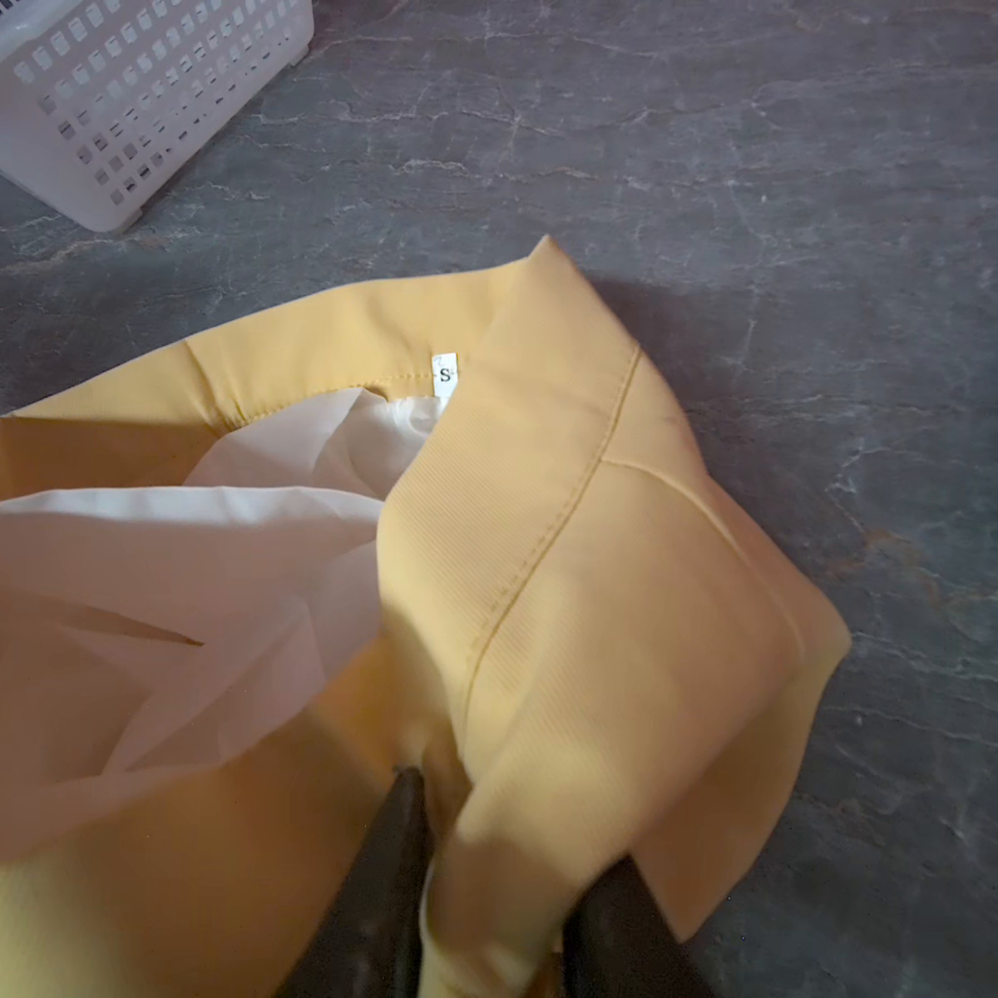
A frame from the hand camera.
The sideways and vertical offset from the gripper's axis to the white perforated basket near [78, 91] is 198 millimetres to the left and 127 millimetres up.
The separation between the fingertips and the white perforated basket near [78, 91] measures 348 millimetres.
